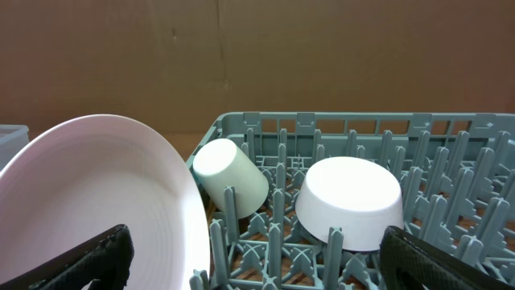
The sideways correction needed to align the end effector with the pale pink-white plate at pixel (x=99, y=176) is 0.113 m to the left.
For the fingertips to be even with the pale pink-white plate, the arm must advance 0.088 m.
